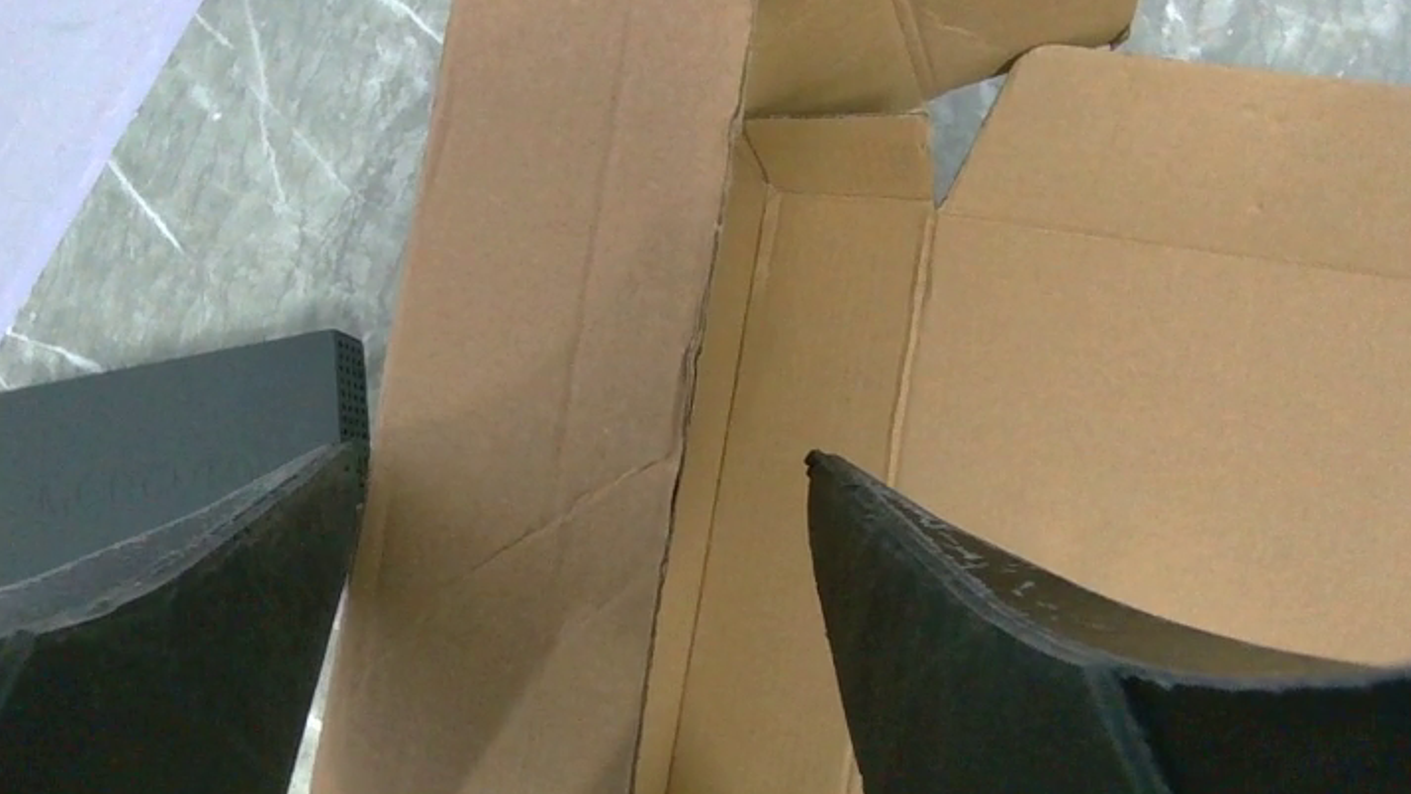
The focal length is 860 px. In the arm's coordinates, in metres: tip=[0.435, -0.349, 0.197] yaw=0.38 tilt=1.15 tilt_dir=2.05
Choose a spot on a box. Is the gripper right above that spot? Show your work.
Box: pixel (1121, 351)
Going straight down, the gripper lands at: (580, 465)
Offset right in the picture: about 0.148 m
Offset up in the picture: about 0.059 m
Picture right, in the arm's axes = (cos(yaw), sin(yaw)) = (cos(0.38), sin(0.38)) = (0.929, 0.371)
Picture up, in the arm's axes = (-sin(yaw), cos(yaw)) = (-0.371, 0.929)
Move = offset right * picture right + offset up * picture up = 0.148 * (0.929, 0.371) + 0.059 * (-0.371, 0.929) = (0.116, 0.110) m
Goal = tip + move = (0.435, -0.349) + (0.116, 0.110) = (0.551, -0.239) m
Length of the move = sqrt(0.116^2 + 0.110^2) = 0.160 m
Lined up (within 0.02 m)? 0.160 >= 0.02, so no
